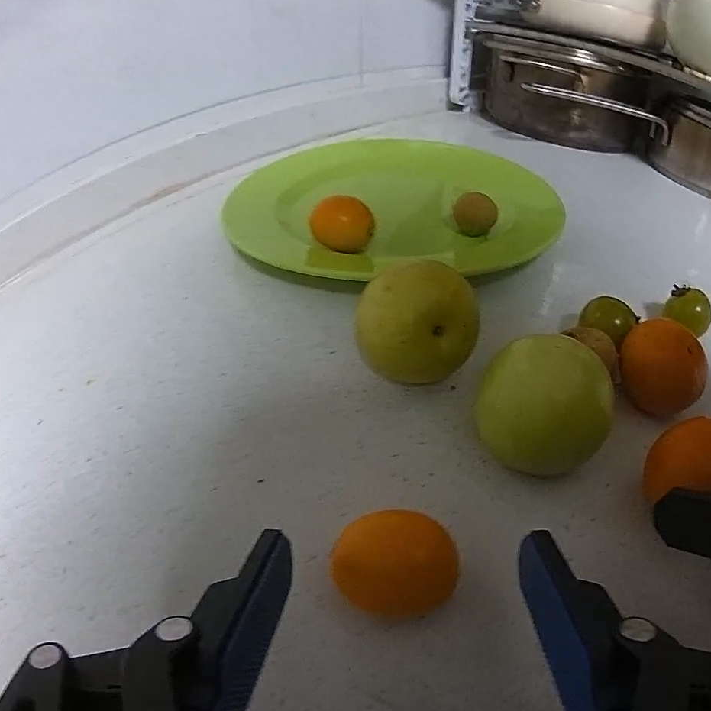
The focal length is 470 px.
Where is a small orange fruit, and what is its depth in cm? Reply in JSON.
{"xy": [395, 563], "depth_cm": 12.0}
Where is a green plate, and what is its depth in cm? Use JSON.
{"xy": [408, 184], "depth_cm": 32.1}
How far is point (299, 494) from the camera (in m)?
0.161
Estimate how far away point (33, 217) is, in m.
0.256
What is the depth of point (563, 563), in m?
0.099
